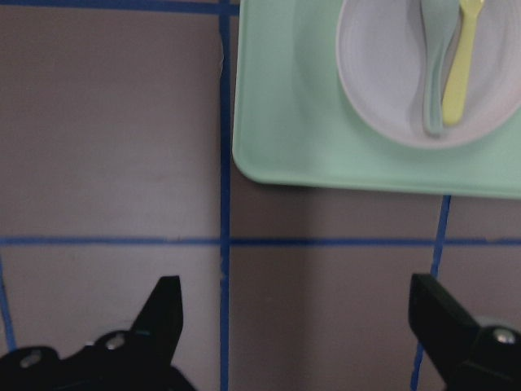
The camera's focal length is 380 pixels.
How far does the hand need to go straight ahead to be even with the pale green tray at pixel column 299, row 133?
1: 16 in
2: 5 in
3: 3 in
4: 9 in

4

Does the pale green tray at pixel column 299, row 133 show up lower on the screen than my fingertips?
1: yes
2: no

2

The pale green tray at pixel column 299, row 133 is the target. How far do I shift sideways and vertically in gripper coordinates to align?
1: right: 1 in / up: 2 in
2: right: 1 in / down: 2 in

1

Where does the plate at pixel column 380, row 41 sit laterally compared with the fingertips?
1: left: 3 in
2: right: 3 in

2

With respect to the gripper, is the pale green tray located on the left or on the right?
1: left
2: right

2

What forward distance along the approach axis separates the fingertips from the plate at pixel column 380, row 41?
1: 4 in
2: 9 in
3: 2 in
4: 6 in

2

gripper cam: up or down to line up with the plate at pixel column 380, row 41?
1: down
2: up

2

